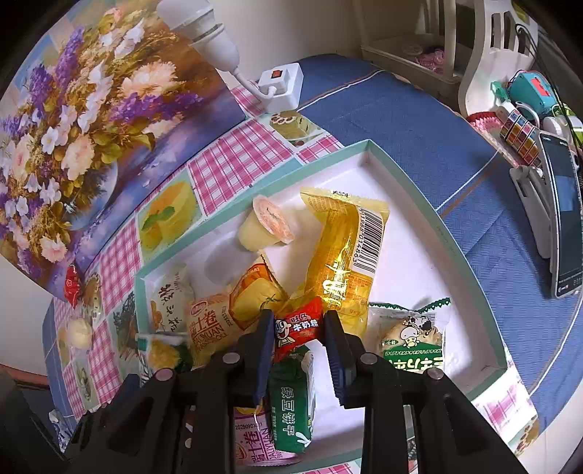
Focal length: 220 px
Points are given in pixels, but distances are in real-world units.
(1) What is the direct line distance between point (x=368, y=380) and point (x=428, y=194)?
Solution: 7.2 in
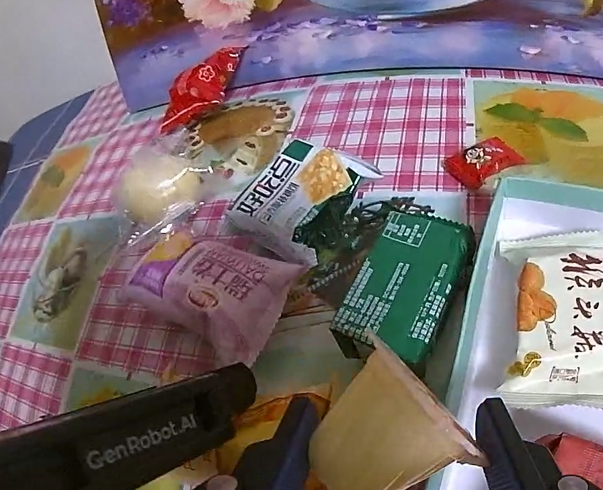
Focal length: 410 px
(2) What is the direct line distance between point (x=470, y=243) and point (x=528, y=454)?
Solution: 4.7 in
